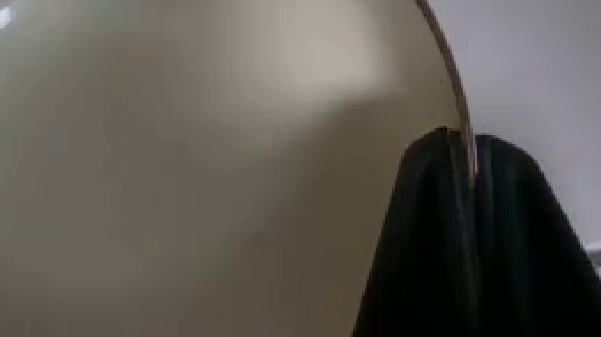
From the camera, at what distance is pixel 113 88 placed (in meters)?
0.177

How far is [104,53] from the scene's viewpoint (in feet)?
0.581

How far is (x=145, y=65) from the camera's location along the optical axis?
175 mm

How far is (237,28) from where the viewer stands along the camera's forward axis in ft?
0.555

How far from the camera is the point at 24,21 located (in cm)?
17.9

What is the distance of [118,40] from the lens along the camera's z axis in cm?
17.6

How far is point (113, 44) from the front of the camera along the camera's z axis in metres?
0.177

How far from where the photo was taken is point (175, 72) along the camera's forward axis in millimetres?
174
